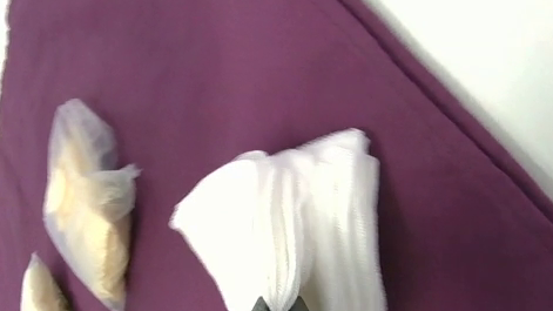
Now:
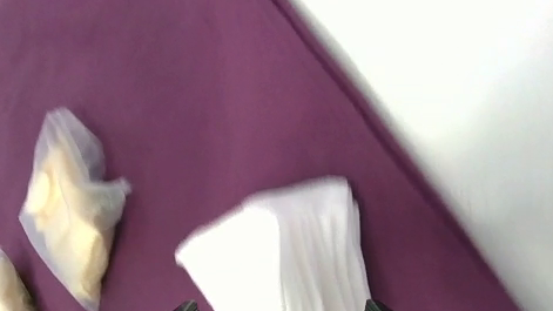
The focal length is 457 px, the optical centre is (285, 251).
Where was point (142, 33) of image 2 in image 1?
[140, 3]
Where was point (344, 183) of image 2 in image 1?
[358, 134]
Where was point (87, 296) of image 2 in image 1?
[109, 295]
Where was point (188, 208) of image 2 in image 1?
hidden
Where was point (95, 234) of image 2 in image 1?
[107, 226]
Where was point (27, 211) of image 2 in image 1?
[48, 212]
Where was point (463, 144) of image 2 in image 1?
[507, 56]
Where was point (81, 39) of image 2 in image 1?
[87, 24]
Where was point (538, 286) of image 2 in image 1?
out of view
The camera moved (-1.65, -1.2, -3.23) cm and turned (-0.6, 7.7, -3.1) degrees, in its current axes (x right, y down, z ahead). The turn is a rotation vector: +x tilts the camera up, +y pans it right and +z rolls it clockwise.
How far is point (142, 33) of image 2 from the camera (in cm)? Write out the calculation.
In image 1: (140, 3)
Lens distortion: small
Corrected for the turn = (140, 3) rotated by (0.6, -7.7, 3.1) degrees = (83, -26)
Shift in x = 83 - 142 = -59 px
Pixels from centre = 83 - 285 = -202 px
Depth = (focal length * move right - pixels from centre * move ahead) / shift = (457 * (-1.65) - (-202) * (-3.23)) / (-59) = (-754.05 - 652.46) / (-59) = -1406.51 / (-59) = 23.8 cm
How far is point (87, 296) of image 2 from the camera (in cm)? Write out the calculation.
In image 1: (109, 295)
Lens distortion: small
Corrected for the turn = (109, 295) rotated by (0.6, -7.7, 3.1) degrees = (32, 281)
Shift in x = 32 - 87 = -55 px
Pixels from centre = 32 - 285 = -253 px
Depth = (focal length * move right - pixels from centre * move ahead) / shift = (457 * (-1.65) - (-253) * (-3.23)) / (-55) = (-754.05 - 817.19) / (-55) = -1571.24 / (-55) = 28.6 cm
